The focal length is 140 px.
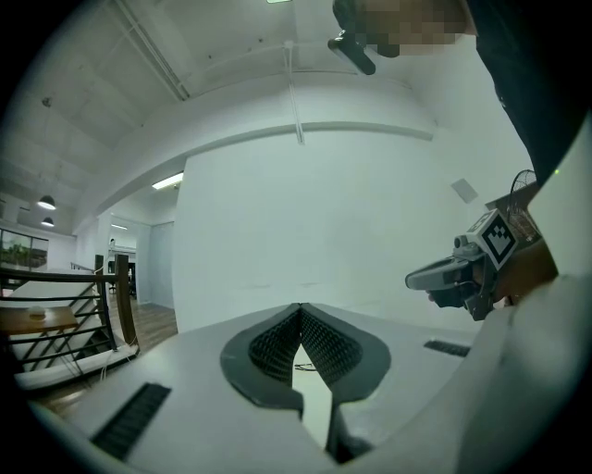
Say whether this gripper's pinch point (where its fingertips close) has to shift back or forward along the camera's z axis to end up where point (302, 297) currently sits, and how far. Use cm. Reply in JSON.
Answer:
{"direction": "forward", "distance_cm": 63.4}

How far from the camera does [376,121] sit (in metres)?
0.85

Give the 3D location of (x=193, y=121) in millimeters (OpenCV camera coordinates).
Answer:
(-1137, -1263, 1067)

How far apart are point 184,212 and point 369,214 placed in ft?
4.35

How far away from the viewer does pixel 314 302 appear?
73.3 centimetres

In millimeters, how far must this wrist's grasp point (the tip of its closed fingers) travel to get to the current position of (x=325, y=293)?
699

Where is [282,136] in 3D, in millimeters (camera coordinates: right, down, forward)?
(-111, -774, 949)

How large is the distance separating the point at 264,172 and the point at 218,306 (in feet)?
3.09

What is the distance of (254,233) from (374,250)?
72.1cm

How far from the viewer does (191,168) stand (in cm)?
98.2

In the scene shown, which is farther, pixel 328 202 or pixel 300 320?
pixel 328 202

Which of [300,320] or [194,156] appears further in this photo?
[194,156]

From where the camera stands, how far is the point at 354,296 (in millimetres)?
721

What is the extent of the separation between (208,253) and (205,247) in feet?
0.15

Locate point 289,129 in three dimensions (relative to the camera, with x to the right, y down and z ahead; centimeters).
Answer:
(-6.1, -82.8, 92.6)

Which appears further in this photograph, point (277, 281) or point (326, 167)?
point (326, 167)

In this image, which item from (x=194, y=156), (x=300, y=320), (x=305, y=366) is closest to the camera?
(x=300, y=320)

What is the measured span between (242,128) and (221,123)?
0.992 ft

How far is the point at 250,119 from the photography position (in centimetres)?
95.4

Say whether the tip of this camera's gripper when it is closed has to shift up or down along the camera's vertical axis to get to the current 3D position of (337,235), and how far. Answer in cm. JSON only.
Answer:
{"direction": "up", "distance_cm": 5.6}

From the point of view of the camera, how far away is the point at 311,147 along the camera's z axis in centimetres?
91.0

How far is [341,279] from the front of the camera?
0.75m

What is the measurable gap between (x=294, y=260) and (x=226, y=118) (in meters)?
1.43

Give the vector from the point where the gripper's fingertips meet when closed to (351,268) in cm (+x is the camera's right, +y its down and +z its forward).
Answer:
(30.4, 12.9, 64.3)

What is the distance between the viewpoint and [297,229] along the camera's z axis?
0.81 meters

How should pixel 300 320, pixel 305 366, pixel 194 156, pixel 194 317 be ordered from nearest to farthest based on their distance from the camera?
pixel 300 320 < pixel 305 366 < pixel 194 317 < pixel 194 156

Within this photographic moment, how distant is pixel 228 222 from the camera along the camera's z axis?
858 mm
